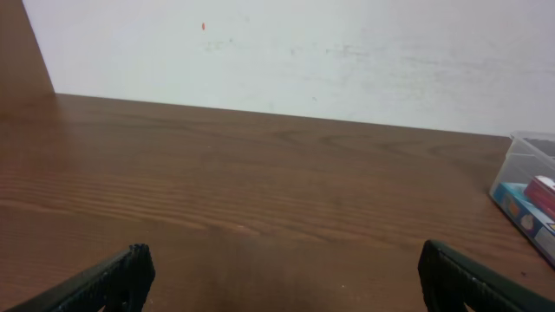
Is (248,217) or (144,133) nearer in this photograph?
(248,217)

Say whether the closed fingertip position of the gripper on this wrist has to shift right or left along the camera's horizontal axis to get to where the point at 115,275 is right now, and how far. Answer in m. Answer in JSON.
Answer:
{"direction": "left", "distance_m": 0.043}

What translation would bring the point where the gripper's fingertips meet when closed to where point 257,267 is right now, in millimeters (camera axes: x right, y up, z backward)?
(-23, -80, -193)

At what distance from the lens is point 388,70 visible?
1.823ft

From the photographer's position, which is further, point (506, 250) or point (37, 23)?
point (37, 23)

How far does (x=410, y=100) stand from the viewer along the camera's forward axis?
583 mm

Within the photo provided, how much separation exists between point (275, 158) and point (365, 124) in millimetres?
252

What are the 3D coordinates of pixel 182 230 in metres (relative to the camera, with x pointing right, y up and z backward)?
(-0.112, -0.086, -0.323)

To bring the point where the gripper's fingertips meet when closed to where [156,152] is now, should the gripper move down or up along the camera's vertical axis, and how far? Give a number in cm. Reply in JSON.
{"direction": "up", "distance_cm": 4.0}

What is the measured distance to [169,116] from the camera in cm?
58.4

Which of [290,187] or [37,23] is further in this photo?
[37,23]

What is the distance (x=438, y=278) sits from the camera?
8.4 centimetres

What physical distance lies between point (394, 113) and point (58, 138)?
64.2 centimetres

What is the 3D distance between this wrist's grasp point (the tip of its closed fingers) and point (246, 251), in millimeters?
224

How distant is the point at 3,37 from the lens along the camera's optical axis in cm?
53.9

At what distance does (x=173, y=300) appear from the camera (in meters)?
0.252

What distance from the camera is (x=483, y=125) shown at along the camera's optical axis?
594mm

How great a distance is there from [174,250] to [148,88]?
45.2 cm

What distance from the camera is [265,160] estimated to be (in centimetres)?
46.3

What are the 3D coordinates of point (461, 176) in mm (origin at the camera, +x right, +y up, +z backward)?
(300, -33, -462)

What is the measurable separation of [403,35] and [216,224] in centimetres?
47.1

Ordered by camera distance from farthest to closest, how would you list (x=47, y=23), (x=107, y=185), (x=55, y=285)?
(x=47, y=23), (x=107, y=185), (x=55, y=285)

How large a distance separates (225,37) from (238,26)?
3.5 cm

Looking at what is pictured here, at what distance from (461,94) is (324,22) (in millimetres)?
314

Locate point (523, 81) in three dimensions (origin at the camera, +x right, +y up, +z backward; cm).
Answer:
(47.2, 14.7, -54.0)

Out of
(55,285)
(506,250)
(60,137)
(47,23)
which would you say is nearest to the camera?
(55,285)

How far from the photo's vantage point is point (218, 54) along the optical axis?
22.52 inches
